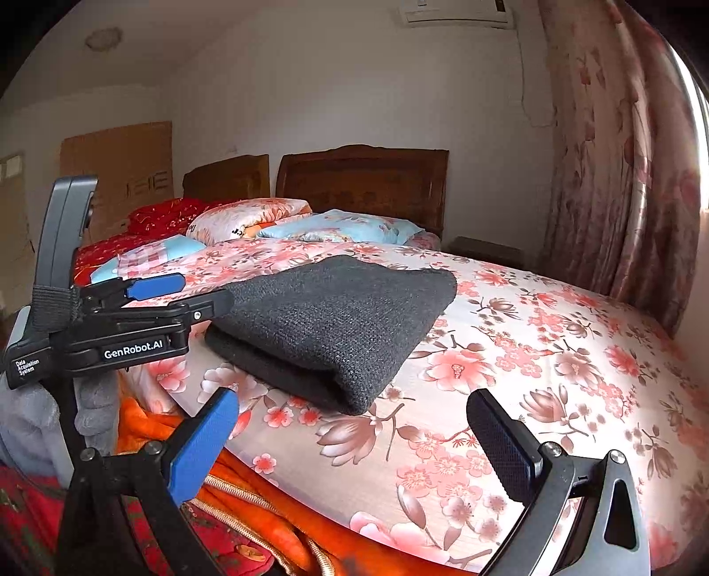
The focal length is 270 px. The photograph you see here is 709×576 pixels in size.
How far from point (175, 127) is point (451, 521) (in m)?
5.165

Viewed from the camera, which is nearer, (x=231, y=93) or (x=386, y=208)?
(x=386, y=208)

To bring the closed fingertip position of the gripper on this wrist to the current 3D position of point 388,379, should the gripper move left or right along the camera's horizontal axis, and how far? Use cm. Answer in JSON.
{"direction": "right", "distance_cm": 2.9}

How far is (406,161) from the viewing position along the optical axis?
5.635ft

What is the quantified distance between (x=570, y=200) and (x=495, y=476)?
137.9cm

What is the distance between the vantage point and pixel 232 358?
265 mm

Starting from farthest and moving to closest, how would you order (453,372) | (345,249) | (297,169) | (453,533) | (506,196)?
1. (297,169)
2. (506,196)
3. (345,249)
4. (453,372)
5. (453,533)

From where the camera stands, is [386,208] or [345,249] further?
[386,208]

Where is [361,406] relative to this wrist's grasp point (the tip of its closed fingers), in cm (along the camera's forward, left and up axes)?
(6.9, -0.5, -3.7)

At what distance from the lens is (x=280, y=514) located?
0.522 ft

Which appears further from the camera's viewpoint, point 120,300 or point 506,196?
point 506,196

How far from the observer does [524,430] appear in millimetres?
73

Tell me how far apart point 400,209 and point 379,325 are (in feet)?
5.837

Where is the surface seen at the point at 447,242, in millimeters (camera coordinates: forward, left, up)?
(1850, -683, 479)

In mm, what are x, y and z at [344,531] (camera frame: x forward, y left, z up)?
(131, 5, -142)

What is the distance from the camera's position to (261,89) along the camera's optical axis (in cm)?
205.0

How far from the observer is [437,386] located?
0.244 meters

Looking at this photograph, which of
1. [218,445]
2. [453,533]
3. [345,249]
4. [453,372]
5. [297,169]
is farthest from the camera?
[297,169]

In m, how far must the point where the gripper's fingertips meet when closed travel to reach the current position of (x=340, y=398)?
0.083

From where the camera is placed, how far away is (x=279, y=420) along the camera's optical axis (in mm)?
209

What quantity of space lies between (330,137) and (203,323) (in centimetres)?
219.5

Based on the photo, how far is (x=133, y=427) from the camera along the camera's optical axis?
0.196 metres

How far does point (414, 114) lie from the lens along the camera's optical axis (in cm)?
157.4

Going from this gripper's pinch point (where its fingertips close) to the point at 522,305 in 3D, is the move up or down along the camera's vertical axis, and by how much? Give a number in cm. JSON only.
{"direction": "up", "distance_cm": 4.1}

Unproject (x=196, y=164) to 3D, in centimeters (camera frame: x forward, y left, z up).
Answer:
(298.4, 219.5, 203.8)

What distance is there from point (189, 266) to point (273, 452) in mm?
552

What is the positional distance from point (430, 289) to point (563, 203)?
1331 millimetres
